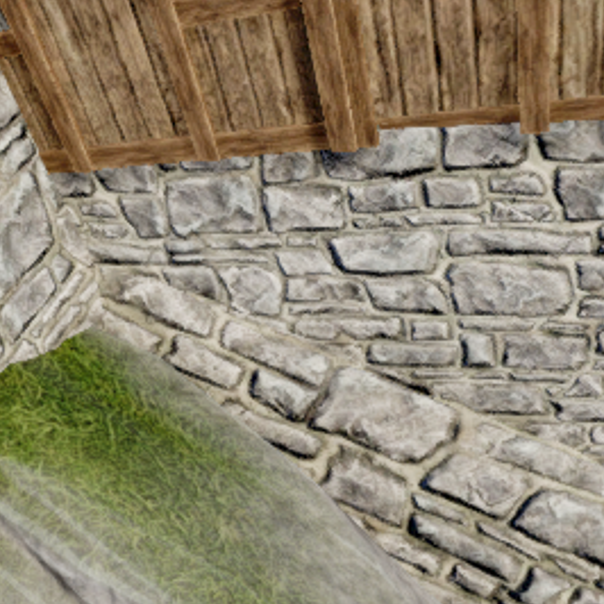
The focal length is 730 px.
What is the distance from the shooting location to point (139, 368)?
5.68 metres

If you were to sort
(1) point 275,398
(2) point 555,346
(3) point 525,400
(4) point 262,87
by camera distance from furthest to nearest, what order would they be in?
(1) point 275,398, (3) point 525,400, (2) point 555,346, (4) point 262,87

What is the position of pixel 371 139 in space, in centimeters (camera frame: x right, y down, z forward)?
(40, -96, 448)

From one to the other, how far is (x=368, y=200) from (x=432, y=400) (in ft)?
5.85

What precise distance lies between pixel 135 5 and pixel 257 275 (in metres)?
2.01

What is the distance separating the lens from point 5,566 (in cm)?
432

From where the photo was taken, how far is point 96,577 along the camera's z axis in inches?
167

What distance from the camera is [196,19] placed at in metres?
4.32

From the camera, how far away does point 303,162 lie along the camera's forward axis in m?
4.76

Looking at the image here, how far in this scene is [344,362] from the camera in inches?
227

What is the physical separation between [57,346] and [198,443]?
4.34 ft

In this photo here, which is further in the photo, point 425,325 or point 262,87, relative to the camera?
point 425,325

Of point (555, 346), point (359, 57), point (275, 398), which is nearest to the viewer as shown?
point (359, 57)

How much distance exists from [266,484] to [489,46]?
10.6 ft

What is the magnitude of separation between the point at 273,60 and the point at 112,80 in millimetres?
1125

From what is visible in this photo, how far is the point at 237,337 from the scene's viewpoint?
5811 millimetres

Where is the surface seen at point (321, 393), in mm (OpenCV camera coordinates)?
(137, 759, 5842)

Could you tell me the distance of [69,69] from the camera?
15.7ft

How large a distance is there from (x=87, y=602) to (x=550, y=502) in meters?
3.62

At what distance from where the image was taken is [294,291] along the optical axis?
5.48 meters

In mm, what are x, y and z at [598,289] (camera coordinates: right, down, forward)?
(1864, -60, 4770)

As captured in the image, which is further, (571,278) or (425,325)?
(425,325)
